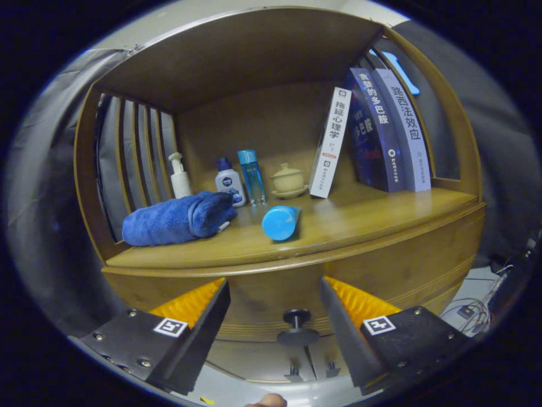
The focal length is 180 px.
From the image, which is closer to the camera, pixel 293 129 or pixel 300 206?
pixel 300 206

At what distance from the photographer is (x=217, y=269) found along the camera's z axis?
15.0 centimetres

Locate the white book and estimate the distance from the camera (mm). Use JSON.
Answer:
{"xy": [329, 143], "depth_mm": 296}

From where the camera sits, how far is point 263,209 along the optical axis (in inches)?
13.32

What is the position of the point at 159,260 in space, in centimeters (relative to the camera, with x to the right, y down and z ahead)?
(-12.8, 7.2, 17.4)

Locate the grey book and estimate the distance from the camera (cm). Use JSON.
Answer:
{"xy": [410, 127], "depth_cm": 19.4}

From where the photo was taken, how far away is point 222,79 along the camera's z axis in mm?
348

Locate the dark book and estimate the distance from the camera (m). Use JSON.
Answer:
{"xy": [375, 131], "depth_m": 0.243}

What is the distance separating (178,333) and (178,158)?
442 millimetres

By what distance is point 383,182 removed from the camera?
26.6 cm

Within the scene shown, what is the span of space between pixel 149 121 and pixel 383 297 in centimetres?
57.2

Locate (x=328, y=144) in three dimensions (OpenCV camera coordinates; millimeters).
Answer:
(99, -118, 297)

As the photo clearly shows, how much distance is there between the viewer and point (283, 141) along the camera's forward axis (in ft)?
1.536

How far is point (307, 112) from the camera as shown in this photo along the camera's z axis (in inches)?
17.66

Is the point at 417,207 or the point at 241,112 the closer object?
the point at 417,207

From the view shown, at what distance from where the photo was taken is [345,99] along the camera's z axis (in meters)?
0.271

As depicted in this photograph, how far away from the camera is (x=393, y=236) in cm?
13.3

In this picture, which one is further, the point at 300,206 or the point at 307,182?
the point at 307,182

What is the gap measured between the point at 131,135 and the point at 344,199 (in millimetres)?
443

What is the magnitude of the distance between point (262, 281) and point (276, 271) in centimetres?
1.6
